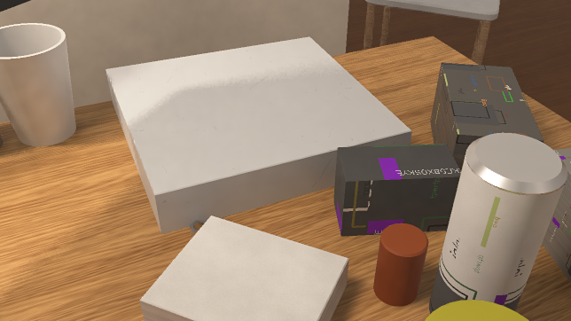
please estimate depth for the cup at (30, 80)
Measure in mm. Approximately 480 mm.
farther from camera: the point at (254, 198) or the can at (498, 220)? The point at (254, 198).
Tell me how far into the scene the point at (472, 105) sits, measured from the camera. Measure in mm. Approximately 459 mm.
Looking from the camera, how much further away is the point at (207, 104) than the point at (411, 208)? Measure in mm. Approximately 94 mm.
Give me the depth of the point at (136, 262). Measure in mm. Approximately 409 mm.
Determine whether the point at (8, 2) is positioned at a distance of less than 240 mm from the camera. No.
